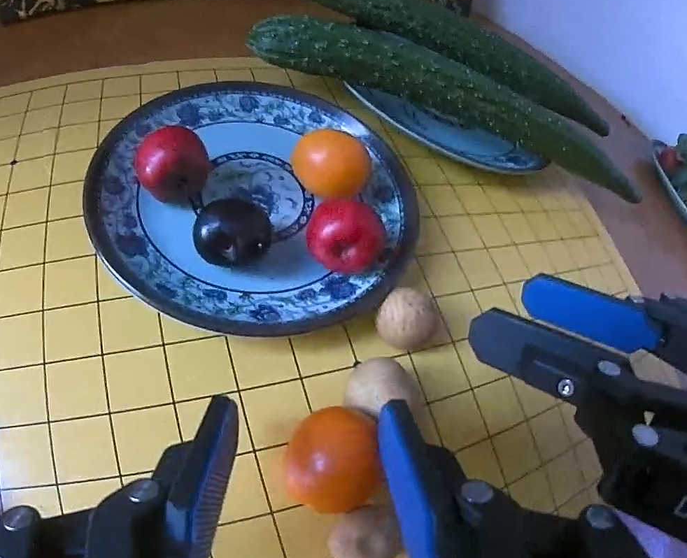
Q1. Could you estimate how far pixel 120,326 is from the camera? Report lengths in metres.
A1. ~0.143 m

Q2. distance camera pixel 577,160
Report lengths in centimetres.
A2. ~24.1 cm

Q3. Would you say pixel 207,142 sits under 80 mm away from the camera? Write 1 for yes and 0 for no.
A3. 0

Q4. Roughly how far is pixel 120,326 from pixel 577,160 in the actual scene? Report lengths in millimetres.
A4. ~273 mm

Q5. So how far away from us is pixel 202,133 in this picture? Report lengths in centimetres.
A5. ~19.9 cm

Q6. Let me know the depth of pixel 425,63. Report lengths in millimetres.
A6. ~211 mm

